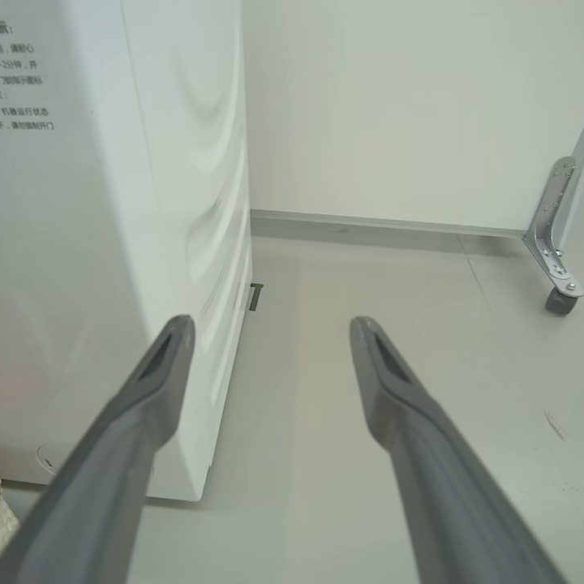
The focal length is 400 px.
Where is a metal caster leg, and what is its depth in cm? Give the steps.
Location: (568, 290)
Edges: (548, 180), (556, 313)
Apparent span = √((556 − 548)² + (313 − 180)²) = 133 px
Real span ≈ 24.7 cm
Distance = focal length × real span ÷ apparent span = 400 × 24.7 ÷ 133 = 74.3 cm
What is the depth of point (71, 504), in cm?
6.0
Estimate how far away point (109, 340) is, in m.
0.281
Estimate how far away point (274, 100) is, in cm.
69.2
